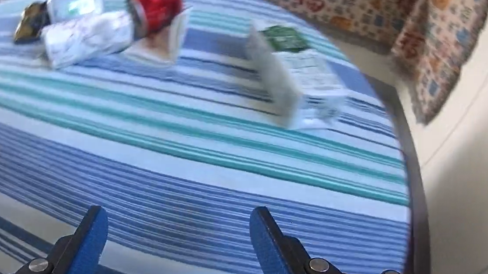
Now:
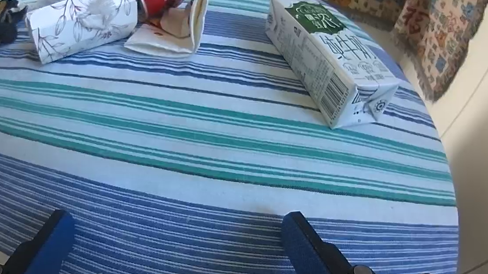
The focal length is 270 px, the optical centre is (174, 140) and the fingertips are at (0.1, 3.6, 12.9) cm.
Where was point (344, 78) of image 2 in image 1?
[294, 87]
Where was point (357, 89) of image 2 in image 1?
[303, 96]
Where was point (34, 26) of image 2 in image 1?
[48, 42]
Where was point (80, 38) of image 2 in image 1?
[85, 52]
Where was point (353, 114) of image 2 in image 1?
[305, 119]
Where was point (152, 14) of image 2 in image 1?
[151, 30]
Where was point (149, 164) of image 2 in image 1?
[134, 144]
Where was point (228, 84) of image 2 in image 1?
[204, 90]
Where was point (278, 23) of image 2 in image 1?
[254, 43]
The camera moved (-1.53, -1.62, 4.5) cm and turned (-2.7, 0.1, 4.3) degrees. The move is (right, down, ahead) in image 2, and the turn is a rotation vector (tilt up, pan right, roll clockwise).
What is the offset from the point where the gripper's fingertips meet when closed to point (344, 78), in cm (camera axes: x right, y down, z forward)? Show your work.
Same point in image 1: (294, 87)
Lens distortion: too large to triangulate
Depth ≈ 12.5 cm
Right of the camera ≈ 9.4 cm
Down from the camera ≈ -3.4 cm
Offset = (right, down, depth) - fingertips = (9.4, -3.4, 12.5) - (0.1, 3.6, 12.9) = (9.3, -7.0, -0.4) cm
Between the fingers? no
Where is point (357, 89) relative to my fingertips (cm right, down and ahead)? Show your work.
Same point in image 1: (303, 96)
Lens distortion: too large to triangulate
Depth ≈ 12.0 cm
Right of the camera ≈ 9.9 cm
Down from the camera ≈ -2.8 cm
Offset = (right, down, depth) - fingertips = (9.9, -2.8, 12.0) - (0.1, 3.6, 12.9) = (9.8, -6.4, -0.9) cm
Between the fingers? no
